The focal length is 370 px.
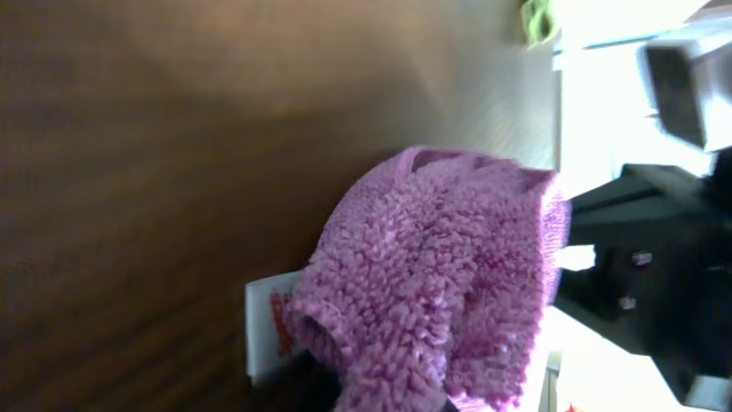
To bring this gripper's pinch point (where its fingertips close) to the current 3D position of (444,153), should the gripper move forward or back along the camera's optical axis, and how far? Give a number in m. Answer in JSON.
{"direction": "forward", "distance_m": 0.037}

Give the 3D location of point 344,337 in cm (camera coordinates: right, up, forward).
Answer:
(-0.5, -2.6, 7.6)

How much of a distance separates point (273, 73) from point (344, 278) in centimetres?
5.0

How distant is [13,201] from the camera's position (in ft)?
0.155

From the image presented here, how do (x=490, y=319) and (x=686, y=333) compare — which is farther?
(x=686, y=333)

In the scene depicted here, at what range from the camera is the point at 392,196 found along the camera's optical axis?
0.335 ft

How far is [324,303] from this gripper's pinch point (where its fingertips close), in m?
0.022

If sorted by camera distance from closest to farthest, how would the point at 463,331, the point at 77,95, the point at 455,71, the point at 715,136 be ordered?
the point at 77,95, the point at 463,331, the point at 715,136, the point at 455,71

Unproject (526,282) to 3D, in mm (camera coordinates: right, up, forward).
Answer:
(35, -17, 82)

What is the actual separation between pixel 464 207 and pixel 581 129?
127.2cm

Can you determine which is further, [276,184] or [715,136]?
[715,136]

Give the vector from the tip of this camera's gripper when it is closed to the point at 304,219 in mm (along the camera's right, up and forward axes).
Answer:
(-16, 30, 2)

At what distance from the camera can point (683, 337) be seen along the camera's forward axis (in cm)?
13.5

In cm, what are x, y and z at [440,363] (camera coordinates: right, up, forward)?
(1.4, -3.0, 7.1)

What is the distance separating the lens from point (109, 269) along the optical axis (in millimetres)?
57

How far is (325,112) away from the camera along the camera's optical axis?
0.336 ft

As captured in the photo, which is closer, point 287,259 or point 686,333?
point 287,259

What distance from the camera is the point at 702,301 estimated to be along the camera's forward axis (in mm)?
136

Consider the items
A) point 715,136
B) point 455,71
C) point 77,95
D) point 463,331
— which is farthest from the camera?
point 455,71

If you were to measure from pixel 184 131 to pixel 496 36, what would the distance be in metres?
0.273

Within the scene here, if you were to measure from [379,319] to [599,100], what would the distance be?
133.1cm

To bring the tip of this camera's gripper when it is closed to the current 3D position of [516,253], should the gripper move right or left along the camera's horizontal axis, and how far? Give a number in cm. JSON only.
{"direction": "right", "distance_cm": 3.5}

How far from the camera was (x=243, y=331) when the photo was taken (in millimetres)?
81

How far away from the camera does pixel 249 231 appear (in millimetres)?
81

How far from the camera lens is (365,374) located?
0.069 m

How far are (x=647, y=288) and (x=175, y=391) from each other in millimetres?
161

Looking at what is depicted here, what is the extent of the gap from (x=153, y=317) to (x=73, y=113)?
0.035 meters
